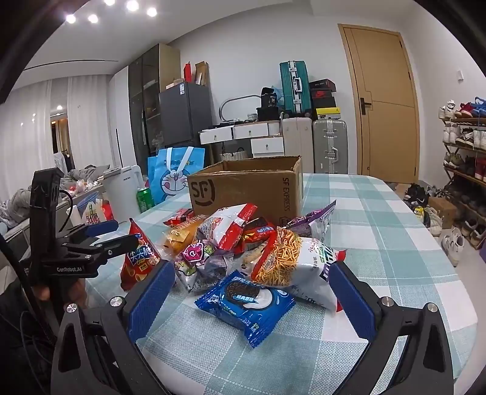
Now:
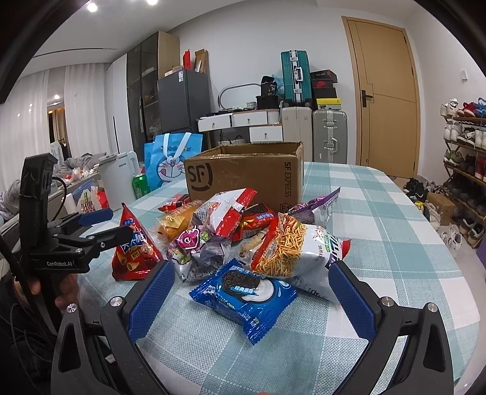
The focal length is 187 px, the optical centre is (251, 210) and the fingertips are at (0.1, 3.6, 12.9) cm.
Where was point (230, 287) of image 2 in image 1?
[232, 296]
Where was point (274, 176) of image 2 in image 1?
[273, 191]
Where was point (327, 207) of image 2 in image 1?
[324, 220]
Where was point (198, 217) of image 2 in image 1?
[202, 231]
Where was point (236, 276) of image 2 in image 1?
[238, 286]
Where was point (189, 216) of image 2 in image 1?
[193, 231]
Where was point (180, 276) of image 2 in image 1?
[186, 286]
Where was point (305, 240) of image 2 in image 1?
[300, 252]
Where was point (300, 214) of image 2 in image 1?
[298, 227]
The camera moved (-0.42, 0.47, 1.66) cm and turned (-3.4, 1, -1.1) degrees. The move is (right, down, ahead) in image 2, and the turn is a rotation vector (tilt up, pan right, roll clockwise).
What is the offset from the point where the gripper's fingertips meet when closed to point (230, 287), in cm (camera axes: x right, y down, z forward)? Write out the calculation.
Same point in image 1: (232, 296)
Lens distortion: small
Without the rotation = (232, 296) rotated by (3.4, -1, 1.1) degrees = (228, 283)
Disparity in y = 283 − 287 = -4 px, too small to triangulate
Estimated depth ≈ 16.1 cm
Right of the camera ≈ -2.0 cm
Down from the camera ≈ 7.1 cm
Offset = (right, down, depth) − fingertips = (-2.0, 7.1, 16.1) − (0.1, 3.6, 12.9) = (-2.1, 3.5, 3.2) cm
If I closed now, would that point be between the fingertips? no
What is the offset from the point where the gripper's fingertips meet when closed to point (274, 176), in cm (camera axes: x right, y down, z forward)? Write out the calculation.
Same point in image 1: (273, 191)
Lens distortion: small
Without the rotation = (273, 191) rotated by (3.4, -1, 1.1) degrees = (270, 180)
Disparity in x = 270 − 274 = -4 px, too small to triangulate
Estimated depth ≈ 28.9 cm
Right of the camera = (x − centre x) × depth / focal length = (274 − 251) × 28.9 / 187 = 3.6 cm
Down from the camera = (y − centre y) × depth / focal length = (176 − 210) × 28.9 / 187 = -5.3 cm
Offset = (right, down, depth) − fingertips = (3.6, -5.3, 28.9) − (0.1, 3.6, 12.9) = (3.5, -8.9, 16.0) cm
If I closed now, would that point be between the fingertips? no
